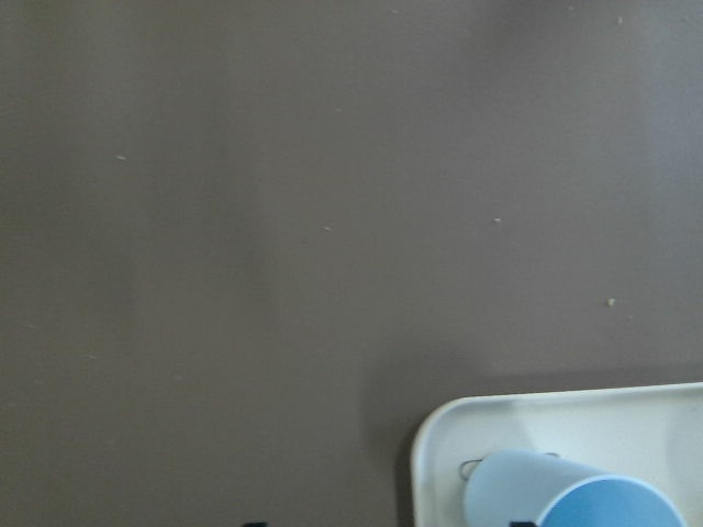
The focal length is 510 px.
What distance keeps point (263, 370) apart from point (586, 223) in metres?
0.220

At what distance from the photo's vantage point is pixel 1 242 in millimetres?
266

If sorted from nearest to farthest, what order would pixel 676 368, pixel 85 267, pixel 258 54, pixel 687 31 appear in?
pixel 85 267 → pixel 258 54 → pixel 676 368 → pixel 687 31

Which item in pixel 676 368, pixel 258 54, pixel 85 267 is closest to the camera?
pixel 85 267

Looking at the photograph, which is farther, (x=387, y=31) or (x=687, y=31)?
(x=687, y=31)

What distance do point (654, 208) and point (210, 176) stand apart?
0.282m

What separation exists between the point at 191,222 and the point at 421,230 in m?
0.132

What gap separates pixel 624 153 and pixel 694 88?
7.5 cm

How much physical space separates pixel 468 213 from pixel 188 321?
0.574 feet

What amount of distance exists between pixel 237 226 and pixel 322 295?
0.062 meters

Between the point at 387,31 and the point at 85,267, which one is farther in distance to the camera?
the point at 387,31

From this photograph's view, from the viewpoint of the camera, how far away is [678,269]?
1.092ft

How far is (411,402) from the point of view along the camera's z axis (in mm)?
296

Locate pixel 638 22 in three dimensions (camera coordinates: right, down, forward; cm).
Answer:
(19.4, -16.6, 34.5)

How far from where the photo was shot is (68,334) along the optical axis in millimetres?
268

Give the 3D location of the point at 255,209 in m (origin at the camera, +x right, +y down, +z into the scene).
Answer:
(-0.055, -0.033, 0.290)

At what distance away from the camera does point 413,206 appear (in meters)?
0.306

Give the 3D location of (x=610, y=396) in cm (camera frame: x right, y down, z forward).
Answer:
(16.0, 8.1, 31.6)

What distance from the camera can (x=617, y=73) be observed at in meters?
0.338

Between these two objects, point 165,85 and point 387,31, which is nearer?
point 165,85

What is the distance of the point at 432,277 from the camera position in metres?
0.304

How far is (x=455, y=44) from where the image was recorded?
12.59 inches

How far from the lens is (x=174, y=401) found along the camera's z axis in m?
0.273
